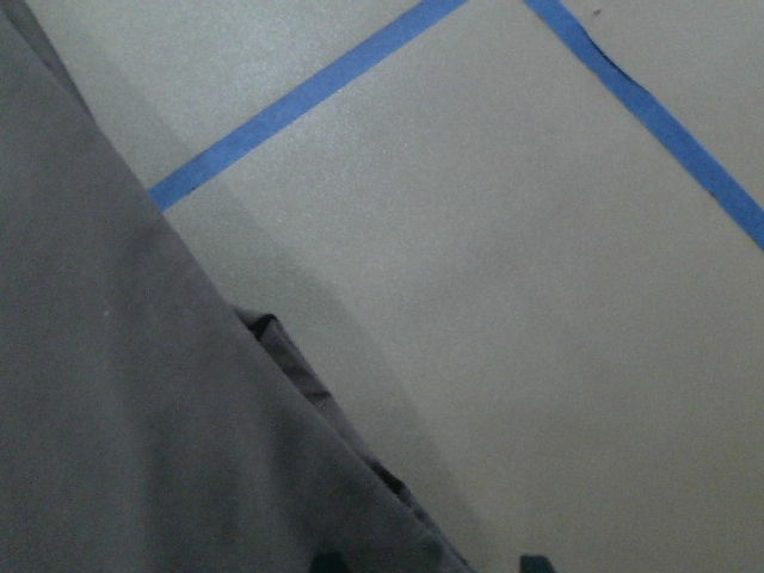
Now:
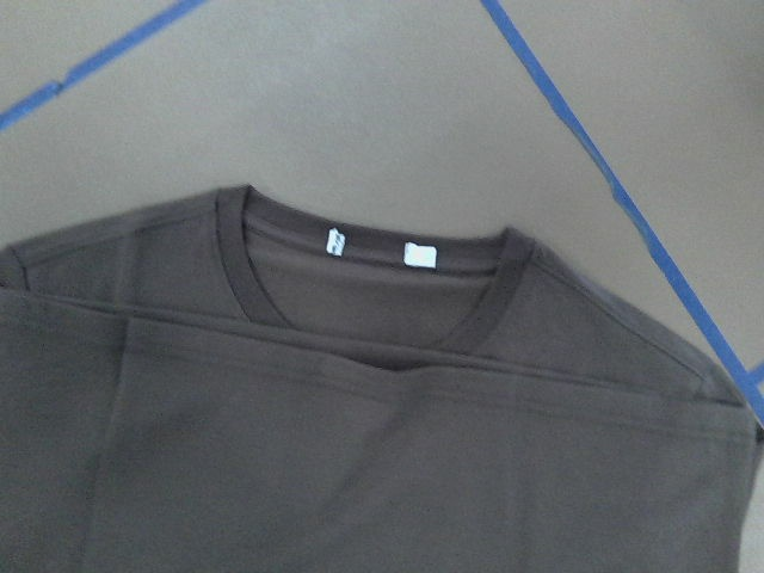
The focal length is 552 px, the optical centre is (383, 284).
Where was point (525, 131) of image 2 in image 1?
out of view
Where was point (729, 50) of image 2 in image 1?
out of view
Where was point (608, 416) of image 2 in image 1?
out of view
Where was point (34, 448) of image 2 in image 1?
out of view
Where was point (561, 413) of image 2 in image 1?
out of view
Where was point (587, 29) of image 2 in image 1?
out of view
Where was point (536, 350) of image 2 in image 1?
out of view
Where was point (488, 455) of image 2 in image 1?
out of view
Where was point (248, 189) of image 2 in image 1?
out of view
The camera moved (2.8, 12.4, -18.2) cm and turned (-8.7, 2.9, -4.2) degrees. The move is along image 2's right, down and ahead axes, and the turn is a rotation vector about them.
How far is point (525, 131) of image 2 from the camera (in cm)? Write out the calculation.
Match in image 1: out of view, so can't triangulate
Depth ~ 35.8 cm
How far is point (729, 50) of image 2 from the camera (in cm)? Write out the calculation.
Match in image 1: out of view, so can't triangulate
Depth ~ 36.3 cm
